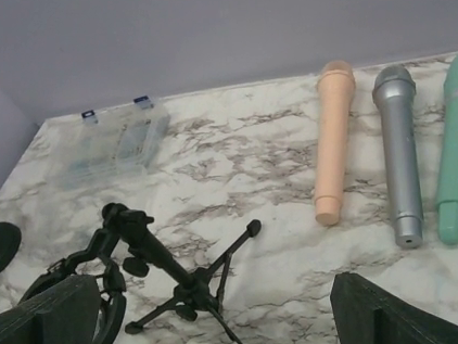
Measured sideways from the fingers, the position of the microphone at <394, 86> is 20 centimetres to the right.
The approach depth from the fingertips to the microphone at <394, 86> is about 36 centimetres.
